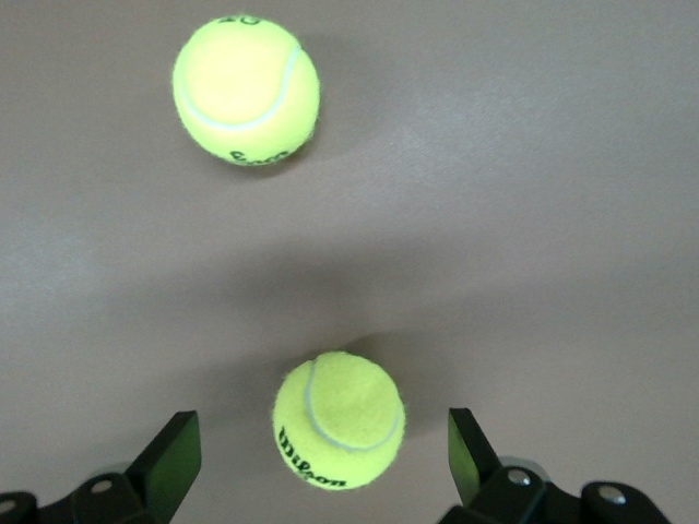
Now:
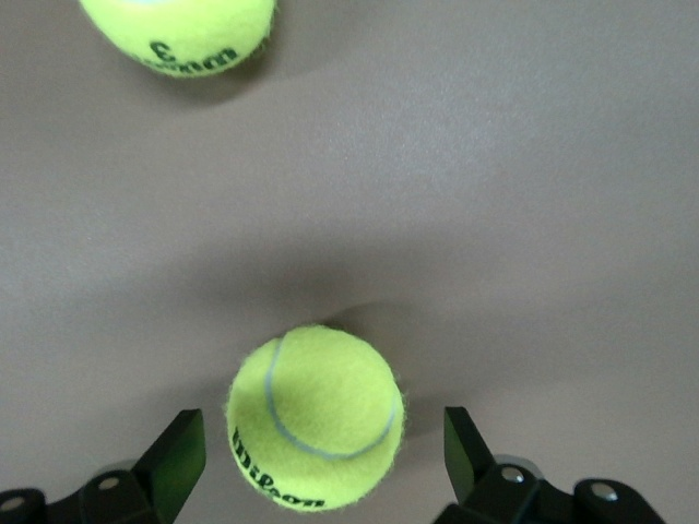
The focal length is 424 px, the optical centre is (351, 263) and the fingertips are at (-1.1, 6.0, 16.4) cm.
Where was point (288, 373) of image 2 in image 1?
[322, 389]
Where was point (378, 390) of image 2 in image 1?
[386, 402]
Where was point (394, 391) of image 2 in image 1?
[398, 403]
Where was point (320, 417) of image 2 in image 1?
[345, 421]
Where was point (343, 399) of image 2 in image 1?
[361, 408]
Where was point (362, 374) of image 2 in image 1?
[374, 391]
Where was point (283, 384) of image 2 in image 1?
[318, 397]
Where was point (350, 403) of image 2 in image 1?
[366, 411]
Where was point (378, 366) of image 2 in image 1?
[386, 384]
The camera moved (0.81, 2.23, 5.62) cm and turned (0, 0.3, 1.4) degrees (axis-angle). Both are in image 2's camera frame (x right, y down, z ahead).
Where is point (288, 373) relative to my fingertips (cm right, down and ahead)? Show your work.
Match in image 1: (322, 389)
Lens distortion: small
Corrected for the turn = (322, 389) rotated by (0, -0.3, -1.4) degrees = (323, 390)
Disparity in x = 323 - 288 = 35 px
Pixels from centre = 323 - 351 = -28 px
Depth = (focal length * move right - pixels from centre * move ahead) / disparity = (424 * 0.81 - (-28) * 5.62) / 35 = (343.44 - (-157.36)) / 35 = 500.8 / 35 = 14.3 cm
Right of the camera = (x - centre x) * depth / focal length = (288 - 351) * 14.3 / 424 = -2.1 cm
Down from the camera = (y - centre y) * depth / focal length = (373 - 263) * 14.3 / 424 = 3.7 cm
From the fingertips = (right, down, depth) - fingertips = (-2.1, 3.7, 14.3) - (-1.1, 6.0, 16.4) = (-1.0, -2.3, -2.1) cm
Between the fingers? no
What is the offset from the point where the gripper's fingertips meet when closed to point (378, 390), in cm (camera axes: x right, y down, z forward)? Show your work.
Match in image 1: (386, 402)
Lens distortion: small
Corrected for the turn = (386, 402) rotated by (0, -0.3, -1.4) degrees = (387, 401)
Disparity in y = 401 - 390 = 11 px
Pixels from centre = 401 - 263 = 138 px
Depth = (focal length * move down - pixels from centre * move ahead) / disparity = (424 * 2.23 - 138 * 5.62) / 11 = (945.52 - 775.56) / 11 = 169.96 / 11 = 15.5 cm
Right of the camera = (x - centre x) * depth / focal length = (378 - 351) * 15.5 / 424 = 1.0 cm
Down from the camera = (y - centre y) * depth / focal length = (390 - 263) * 15.5 / 424 = 4.6 cm
From the fingertips = (right, down, depth) - fingertips = (1.0, 4.6, 15.5) - (-1.1, 6.0, 16.4) = (2.1, -1.4, -0.9) cm
Between the fingers? maybe
